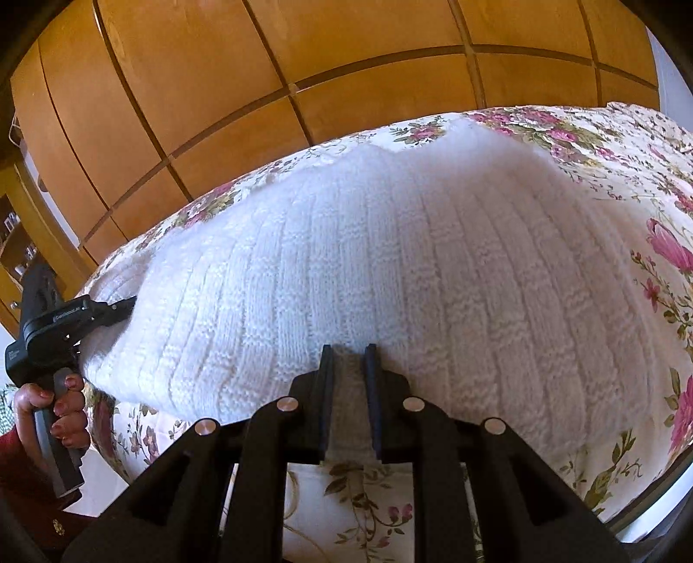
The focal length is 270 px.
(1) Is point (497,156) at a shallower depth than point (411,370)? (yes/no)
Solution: no
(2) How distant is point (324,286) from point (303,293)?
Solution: 1.1 cm
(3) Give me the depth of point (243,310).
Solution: 13.3 cm
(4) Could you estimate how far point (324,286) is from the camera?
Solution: 12.5 cm
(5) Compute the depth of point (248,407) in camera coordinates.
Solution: 10.5 cm
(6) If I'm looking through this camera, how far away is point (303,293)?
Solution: 12.7 cm
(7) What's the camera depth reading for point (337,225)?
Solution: 14.3 cm
